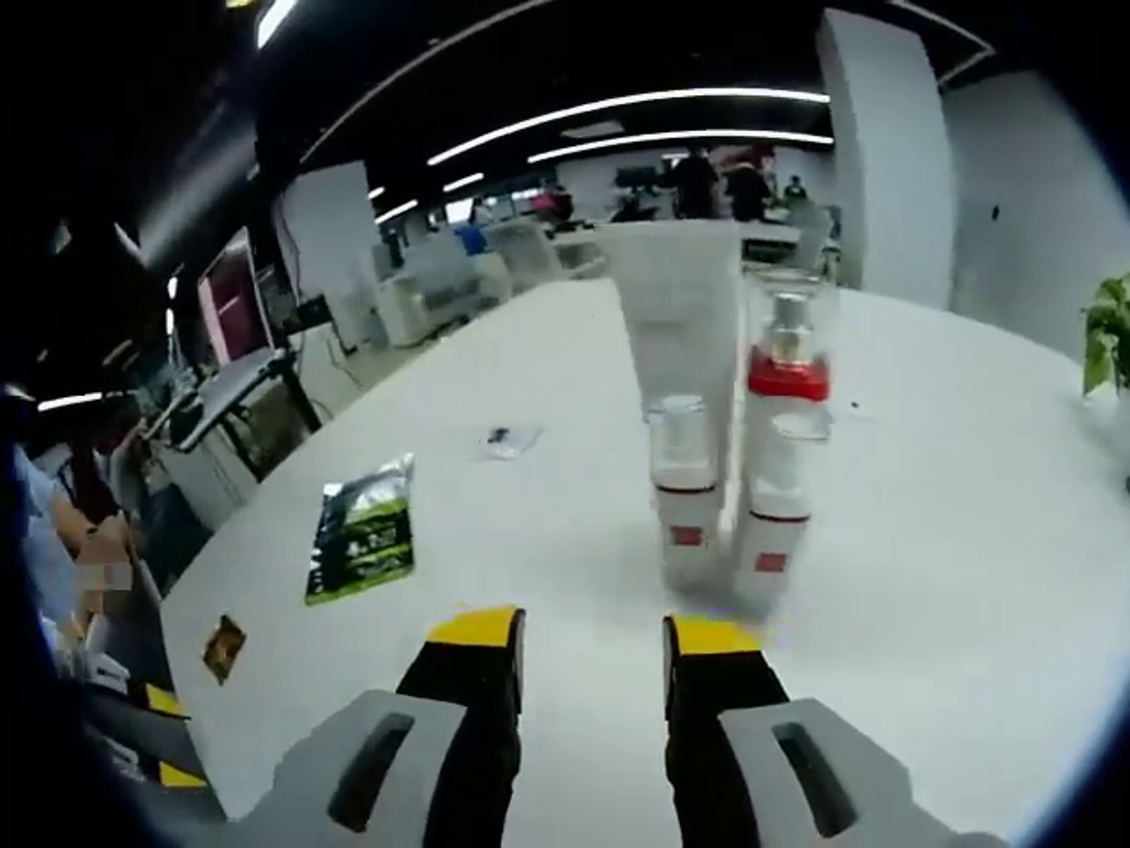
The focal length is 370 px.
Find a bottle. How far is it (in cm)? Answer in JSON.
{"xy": [684, 454], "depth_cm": 15.3}
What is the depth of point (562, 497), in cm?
28.6
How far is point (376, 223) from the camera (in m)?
3.561
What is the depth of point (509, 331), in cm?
66.4
